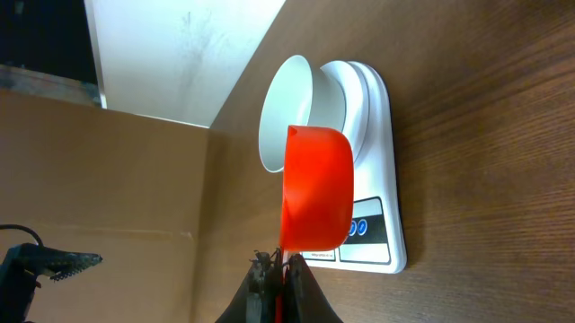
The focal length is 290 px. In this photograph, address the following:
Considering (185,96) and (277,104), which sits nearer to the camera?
(277,104)

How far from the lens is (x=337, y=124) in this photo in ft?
0.882

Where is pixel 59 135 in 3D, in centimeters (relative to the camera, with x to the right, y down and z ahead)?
(-72.4, -8.4, 92.8)

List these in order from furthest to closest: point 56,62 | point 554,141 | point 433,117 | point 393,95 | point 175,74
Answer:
point 56,62
point 175,74
point 393,95
point 433,117
point 554,141

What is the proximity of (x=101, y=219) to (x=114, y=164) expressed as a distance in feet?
0.598

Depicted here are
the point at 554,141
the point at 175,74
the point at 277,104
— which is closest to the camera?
the point at 554,141

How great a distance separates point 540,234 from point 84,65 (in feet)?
4.017

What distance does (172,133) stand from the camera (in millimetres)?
1088

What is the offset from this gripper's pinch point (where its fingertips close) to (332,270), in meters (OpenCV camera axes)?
(0.053, 0.086, 0.226)

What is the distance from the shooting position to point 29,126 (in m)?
0.900

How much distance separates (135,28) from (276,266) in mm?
778

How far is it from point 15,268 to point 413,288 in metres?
0.398

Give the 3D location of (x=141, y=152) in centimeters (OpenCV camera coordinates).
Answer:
(-50.3, -2.8, 101.9)

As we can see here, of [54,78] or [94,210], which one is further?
[54,78]

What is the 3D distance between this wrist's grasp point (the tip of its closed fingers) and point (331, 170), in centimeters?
3.5

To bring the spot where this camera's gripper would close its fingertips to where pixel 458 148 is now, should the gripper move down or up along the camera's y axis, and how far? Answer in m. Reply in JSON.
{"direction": "up", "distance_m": 0.044}

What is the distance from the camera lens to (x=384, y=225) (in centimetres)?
23.9

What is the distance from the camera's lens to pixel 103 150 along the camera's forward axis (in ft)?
3.187

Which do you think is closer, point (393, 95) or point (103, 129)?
point (393, 95)

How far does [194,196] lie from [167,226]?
13.7 cm

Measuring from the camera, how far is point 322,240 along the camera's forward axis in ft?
0.311

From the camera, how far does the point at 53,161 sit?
0.899 m

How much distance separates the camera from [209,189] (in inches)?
37.94

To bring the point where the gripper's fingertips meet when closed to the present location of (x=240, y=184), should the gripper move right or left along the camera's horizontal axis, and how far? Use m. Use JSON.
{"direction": "left", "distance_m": 0.102}

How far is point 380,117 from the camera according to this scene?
262 mm

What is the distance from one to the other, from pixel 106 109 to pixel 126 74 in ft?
0.805

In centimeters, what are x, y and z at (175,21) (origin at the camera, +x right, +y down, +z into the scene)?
(-25.1, -32.0, 66.5)
